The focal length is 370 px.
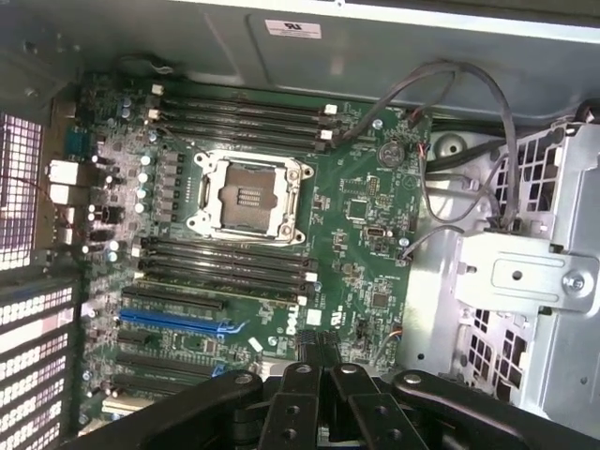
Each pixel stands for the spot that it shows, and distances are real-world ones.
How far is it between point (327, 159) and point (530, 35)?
17.1 cm

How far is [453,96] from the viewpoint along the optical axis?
273mm

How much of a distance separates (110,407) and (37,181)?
0.202 meters

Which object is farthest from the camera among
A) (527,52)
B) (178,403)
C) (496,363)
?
(496,363)

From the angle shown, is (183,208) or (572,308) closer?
(572,308)

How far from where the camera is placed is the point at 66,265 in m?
0.325

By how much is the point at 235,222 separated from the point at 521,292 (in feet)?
0.715

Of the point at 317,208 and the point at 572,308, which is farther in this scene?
the point at 317,208

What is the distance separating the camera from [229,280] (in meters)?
0.321

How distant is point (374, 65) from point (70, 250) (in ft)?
0.963

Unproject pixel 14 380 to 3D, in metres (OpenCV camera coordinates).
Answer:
(-0.210, 0.111, 0.269)

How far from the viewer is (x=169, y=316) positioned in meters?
0.326

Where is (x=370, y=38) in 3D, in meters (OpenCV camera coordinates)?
(0.039, -0.105, 0.202)

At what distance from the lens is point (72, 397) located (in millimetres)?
337

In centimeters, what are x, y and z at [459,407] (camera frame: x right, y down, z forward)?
(3.9, 4.3, 8.8)

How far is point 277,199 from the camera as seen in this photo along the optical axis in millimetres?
313

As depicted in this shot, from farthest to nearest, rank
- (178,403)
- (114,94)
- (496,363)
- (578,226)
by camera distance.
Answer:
(114,94) > (496,363) > (578,226) > (178,403)

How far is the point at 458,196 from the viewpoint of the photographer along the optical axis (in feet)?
1.061

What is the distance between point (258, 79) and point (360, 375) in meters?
0.251

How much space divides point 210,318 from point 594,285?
285 millimetres

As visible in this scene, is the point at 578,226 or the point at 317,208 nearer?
the point at 578,226

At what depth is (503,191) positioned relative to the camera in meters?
0.298

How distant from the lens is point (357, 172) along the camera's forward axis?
0.312 m
